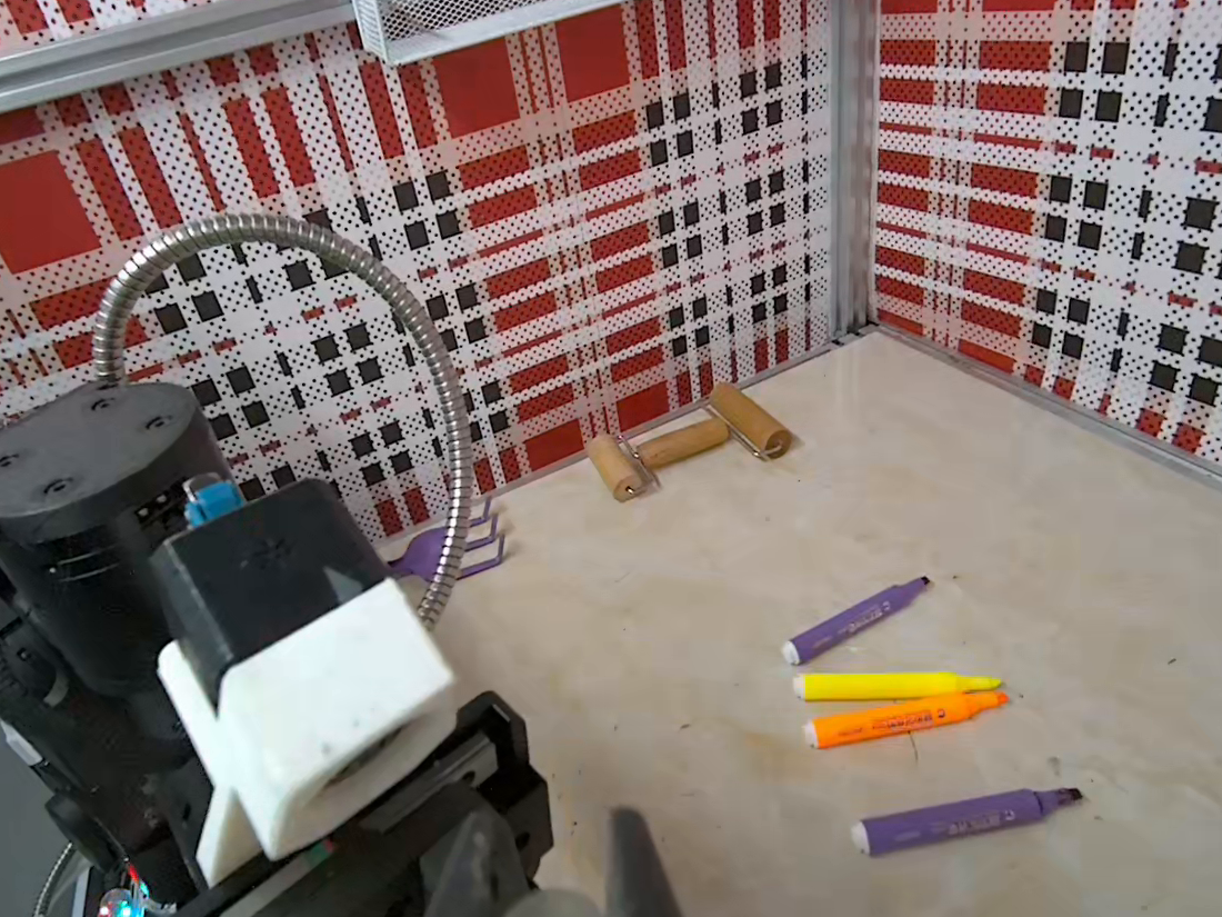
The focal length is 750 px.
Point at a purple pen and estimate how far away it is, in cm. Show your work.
Pixel: (1010, 808)
Opposite edges: (854, 840), (1081, 797)
Span in pixels = √((1081 − 854)² + (840 − 797)²) = 231 px
Physical span ≈ 12.6 cm
Distance = focal length × physical span ÷ span in pixels = 750 × 12.6 ÷ 231 = 40.9 cm
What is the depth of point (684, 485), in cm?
69.2
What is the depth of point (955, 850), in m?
0.40
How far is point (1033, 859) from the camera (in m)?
0.39
